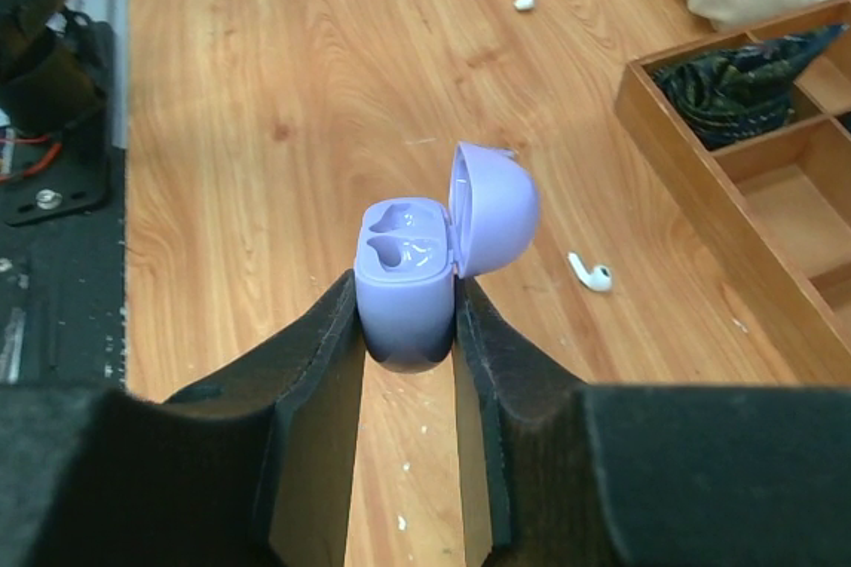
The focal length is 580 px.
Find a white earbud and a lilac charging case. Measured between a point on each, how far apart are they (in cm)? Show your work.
White earbud: at (596, 281), depth ≈ 34.4 cm
Lilac charging case: at (415, 244), depth ≈ 12.3 cm
Offset in the image plane ≈ 10.6 cm
Depth offset = 34.4 - 12.3 = 22.1 cm
Distance = √(offset in the image plane² + depth offset²) = √(10.6² + 22.1²) = 24.5 cm
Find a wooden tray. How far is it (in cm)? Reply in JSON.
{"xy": [804, 218], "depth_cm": 36.3}
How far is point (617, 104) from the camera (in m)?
0.415
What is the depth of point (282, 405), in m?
0.068
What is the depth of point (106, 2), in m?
0.528
